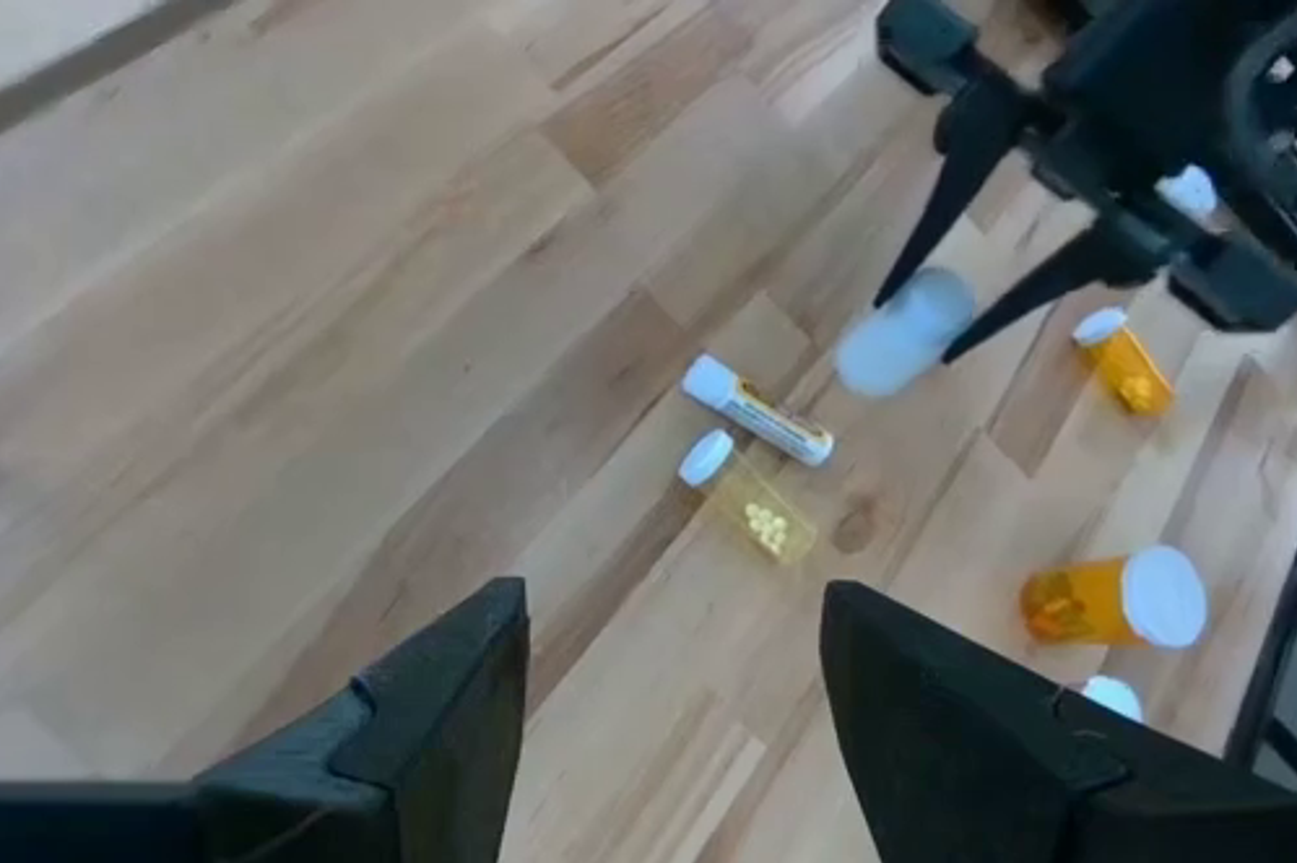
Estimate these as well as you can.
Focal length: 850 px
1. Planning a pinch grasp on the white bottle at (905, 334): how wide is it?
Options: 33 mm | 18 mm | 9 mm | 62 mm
33 mm
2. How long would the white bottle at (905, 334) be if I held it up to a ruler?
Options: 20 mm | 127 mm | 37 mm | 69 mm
69 mm
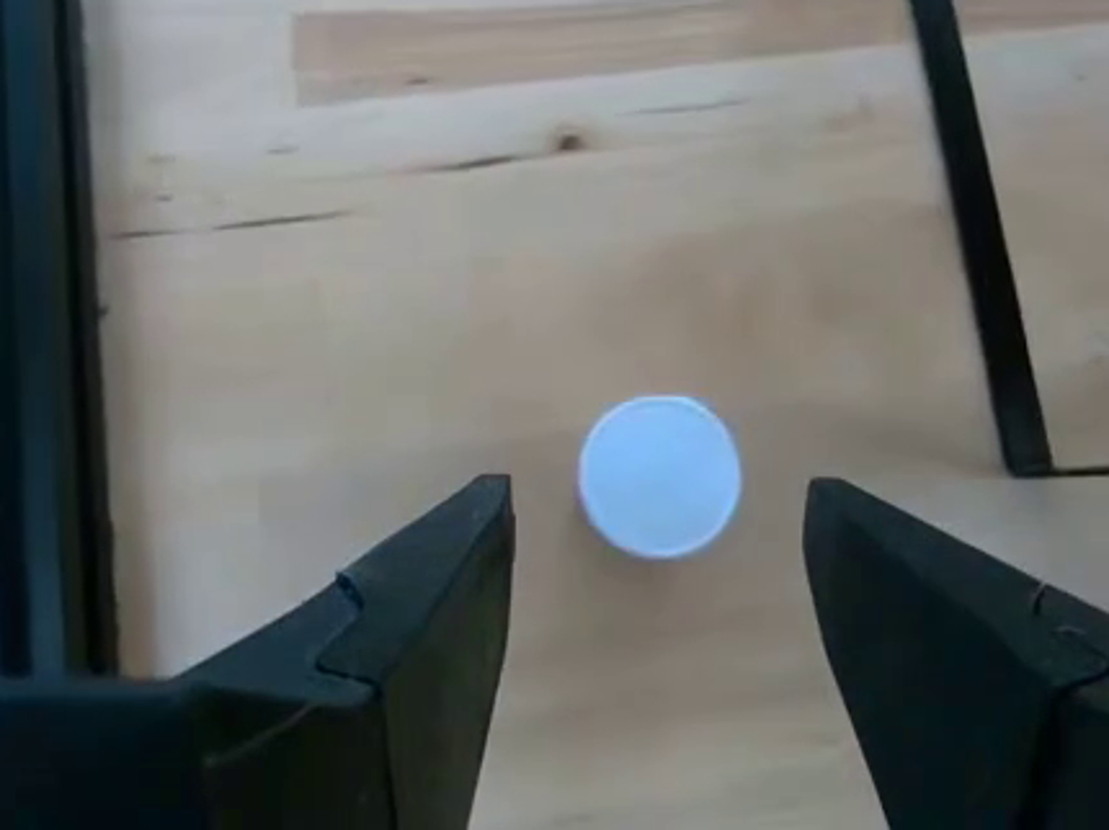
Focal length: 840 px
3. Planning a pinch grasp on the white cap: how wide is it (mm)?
26 mm
